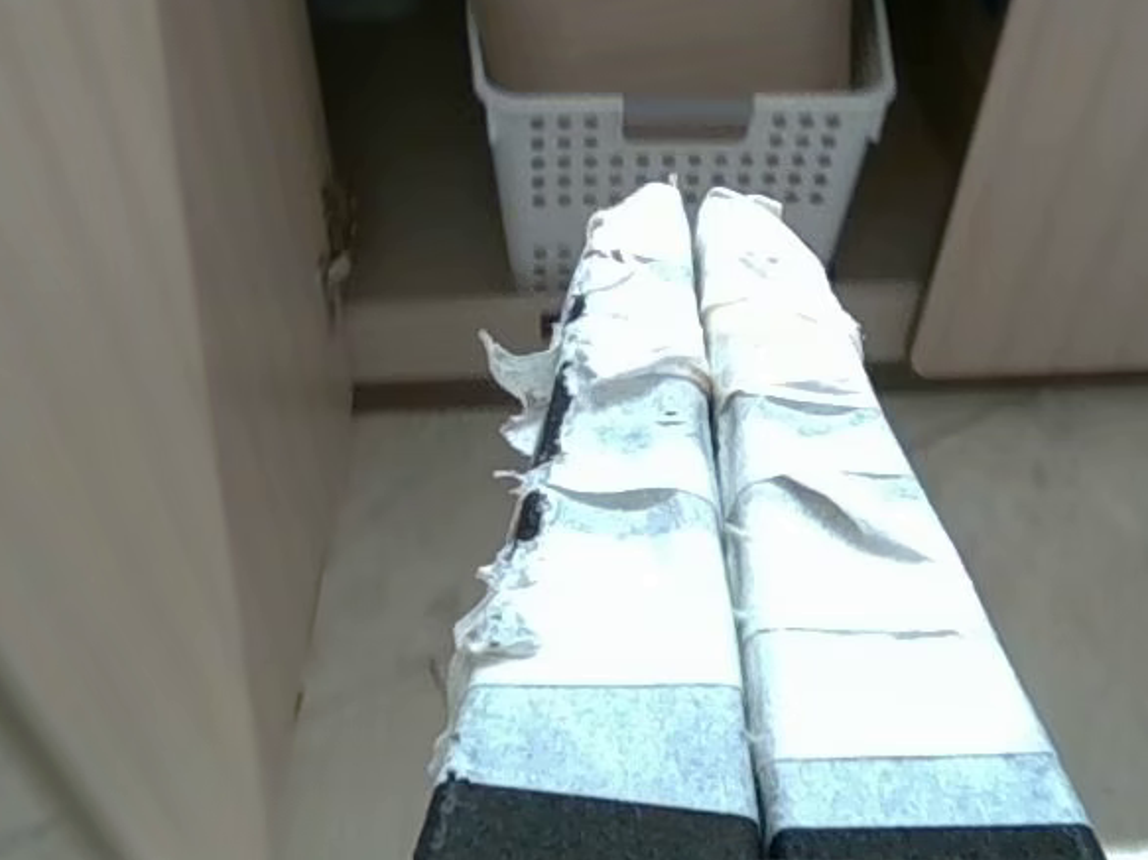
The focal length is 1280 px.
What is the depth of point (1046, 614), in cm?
83.9
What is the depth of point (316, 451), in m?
0.783
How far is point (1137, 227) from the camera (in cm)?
82.6
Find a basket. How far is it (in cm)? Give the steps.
Pixel: (585, 146)
Edge pixels: (495, 161), (893, 92)
Span in the image = √((893 − 495)² + (161 − 92)²) = 404 px
Actual span ≈ 24.8 cm
Depth = focal length × actual span ÷ span in the image = 1280 × 24.8 ÷ 404 = 78.6 cm
